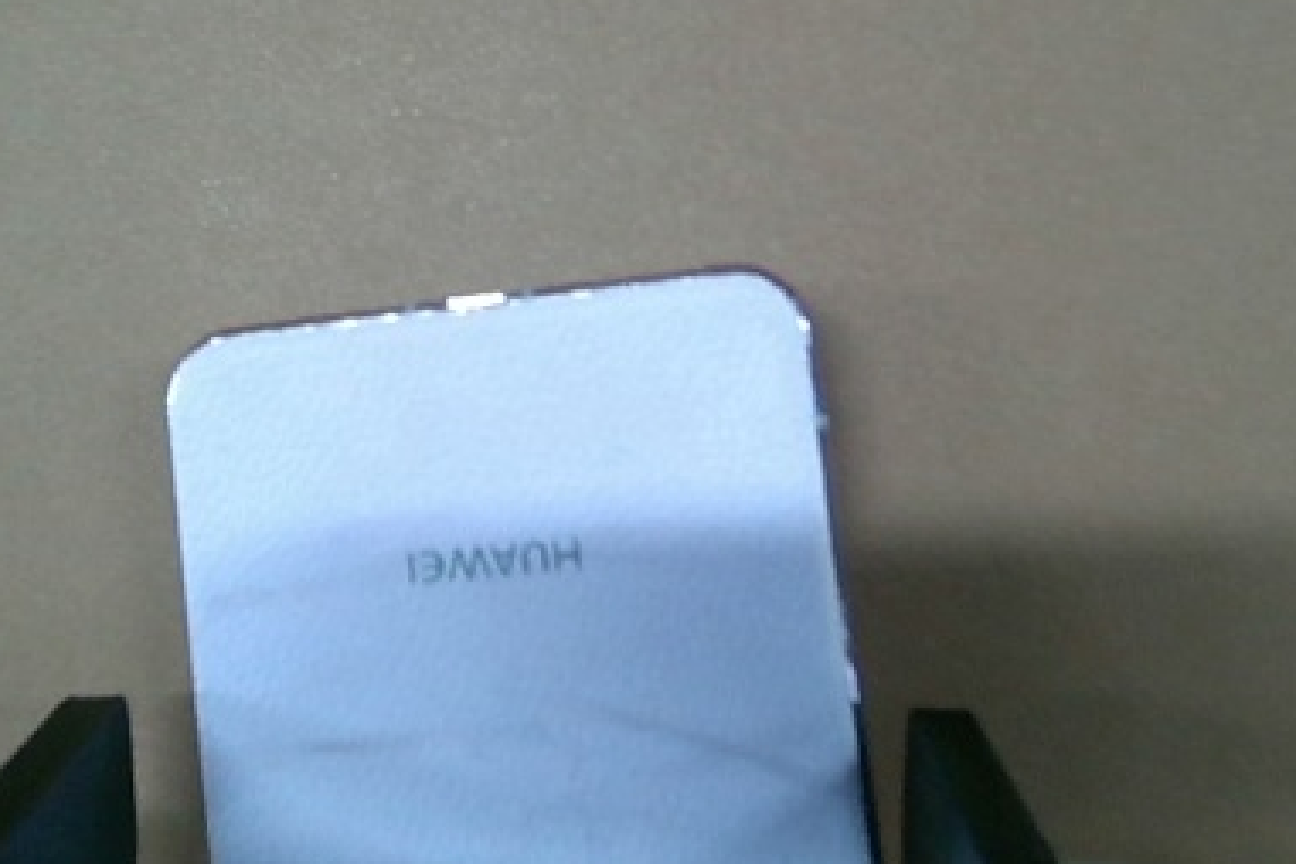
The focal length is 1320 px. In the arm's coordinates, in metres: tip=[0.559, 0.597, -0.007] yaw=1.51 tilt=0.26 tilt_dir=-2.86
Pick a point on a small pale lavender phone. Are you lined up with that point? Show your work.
Small pale lavender phone: at (515, 665)
Where the gripper would land: (530, 739)
Offset right in the picture ≈ 0.000 m
Offset up in the picture ≈ 0.012 m
Picture right, in the arm's axes = (cos(yaw), sin(yaw)) = (cos(1.51), sin(1.51)) = (0.061, 0.998)
Picture up, in the arm's axes = (-sin(yaw), cos(yaw)) = (-0.998, 0.061)
Move = offset right × picture right + offset up × picture up = 0.000 × (0.061, 0.998) + 0.012 × (-0.998, 0.061) = (-0.012, 0.001) m
Target = tip + move = (0.559, 0.597) + (-0.012, 0.001) = (0.547, 0.598) m
Length of the move = √((-0.012)² + 0.001²) = 0.012 m
Lined up (within 0.02 m)? 0.012 < 0.02, so yes
